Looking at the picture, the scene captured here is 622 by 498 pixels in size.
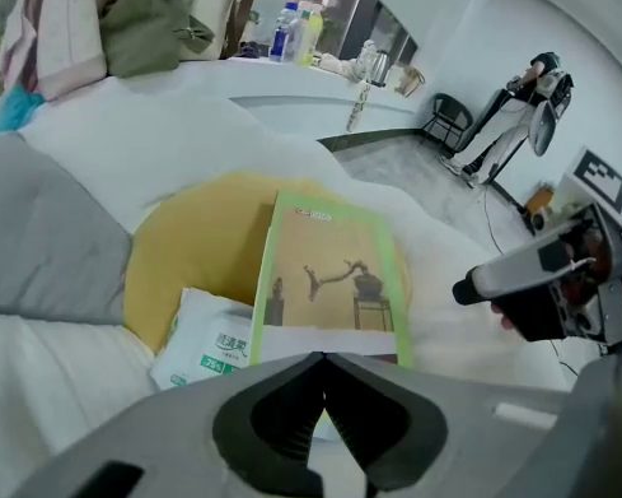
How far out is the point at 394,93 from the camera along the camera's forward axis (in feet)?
3.471

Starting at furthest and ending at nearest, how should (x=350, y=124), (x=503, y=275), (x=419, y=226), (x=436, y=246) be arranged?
(x=350, y=124)
(x=419, y=226)
(x=436, y=246)
(x=503, y=275)

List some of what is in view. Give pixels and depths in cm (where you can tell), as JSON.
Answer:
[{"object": "grey cushion", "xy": [5, 229]}, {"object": "yellow cushion", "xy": [188, 243], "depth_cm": 22.8}, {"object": "book", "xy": [330, 274], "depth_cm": 19.7}]

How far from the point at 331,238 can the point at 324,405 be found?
168 millimetres

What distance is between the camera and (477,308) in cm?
22.2

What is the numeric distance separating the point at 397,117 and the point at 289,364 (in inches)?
75.41

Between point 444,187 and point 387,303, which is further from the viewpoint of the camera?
point 444,187

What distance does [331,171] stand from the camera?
0.410 m

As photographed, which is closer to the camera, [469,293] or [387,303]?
[469,293]

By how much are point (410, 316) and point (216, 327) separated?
23.5cm

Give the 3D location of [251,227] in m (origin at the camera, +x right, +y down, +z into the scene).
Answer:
(-0.081, -0.029, 0.254)

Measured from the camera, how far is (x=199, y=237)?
9.24 inches

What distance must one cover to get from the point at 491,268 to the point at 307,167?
0.356 metres

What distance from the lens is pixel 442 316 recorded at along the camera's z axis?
222 millimetres

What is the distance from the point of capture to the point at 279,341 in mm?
150

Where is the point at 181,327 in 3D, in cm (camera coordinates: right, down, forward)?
(-13.5, 8.0, 17.0)

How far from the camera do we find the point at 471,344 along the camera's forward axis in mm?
193

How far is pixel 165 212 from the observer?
0.244 m
